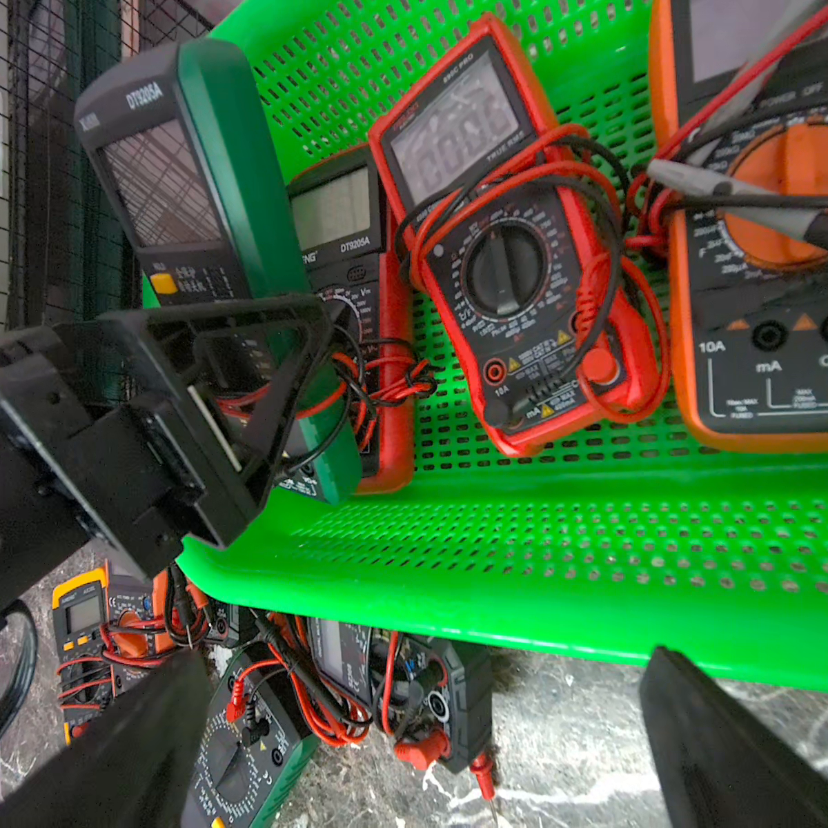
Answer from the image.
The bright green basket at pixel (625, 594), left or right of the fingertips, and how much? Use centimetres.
5.9 right

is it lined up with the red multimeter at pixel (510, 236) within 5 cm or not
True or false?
False.

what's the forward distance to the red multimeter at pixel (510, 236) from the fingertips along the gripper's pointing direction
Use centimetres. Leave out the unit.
14.5

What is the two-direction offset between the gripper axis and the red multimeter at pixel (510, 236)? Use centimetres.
3.6 right; 6.3 up

